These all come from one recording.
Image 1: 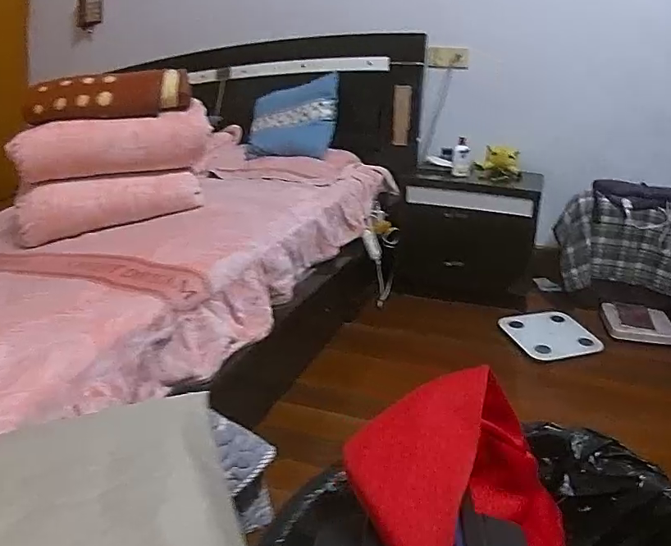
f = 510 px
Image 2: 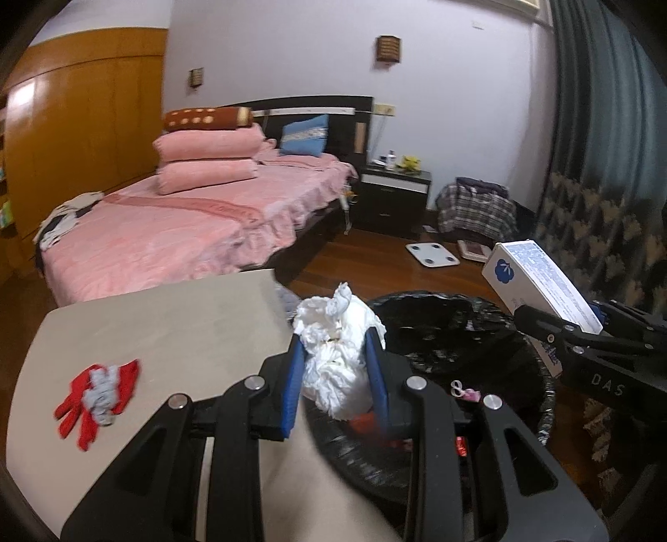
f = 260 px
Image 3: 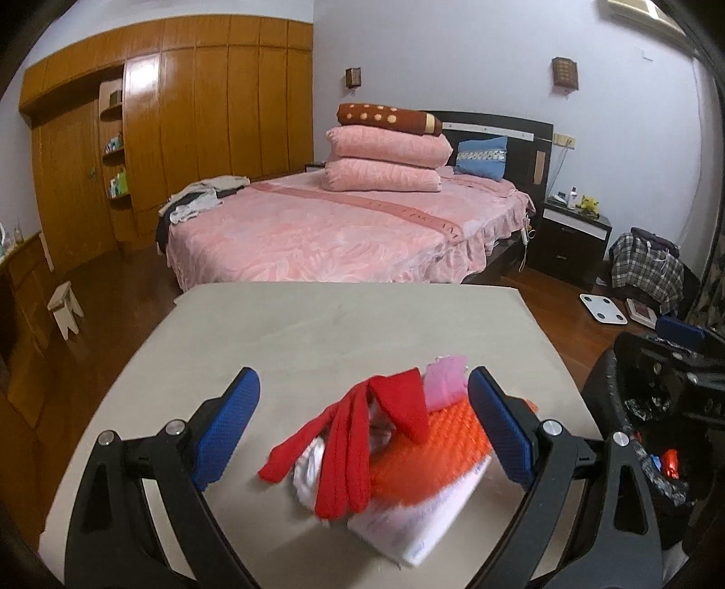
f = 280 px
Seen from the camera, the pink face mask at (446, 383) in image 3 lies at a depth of 20 cm.
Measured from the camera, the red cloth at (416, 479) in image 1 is 9 cm away.
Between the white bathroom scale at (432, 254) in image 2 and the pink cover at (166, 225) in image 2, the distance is 152 cm.
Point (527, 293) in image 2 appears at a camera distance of 14 cm.
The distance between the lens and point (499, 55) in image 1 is 186 cm.
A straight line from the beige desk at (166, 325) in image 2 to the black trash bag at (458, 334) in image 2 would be 48 cm long.
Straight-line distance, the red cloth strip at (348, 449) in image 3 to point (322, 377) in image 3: 14 cm.
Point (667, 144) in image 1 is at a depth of 166 cm.
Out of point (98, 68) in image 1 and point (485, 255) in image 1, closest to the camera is point (485, 255) in image 1.
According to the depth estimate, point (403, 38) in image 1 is 197 cm from the camera.
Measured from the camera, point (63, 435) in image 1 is 46 cm away.
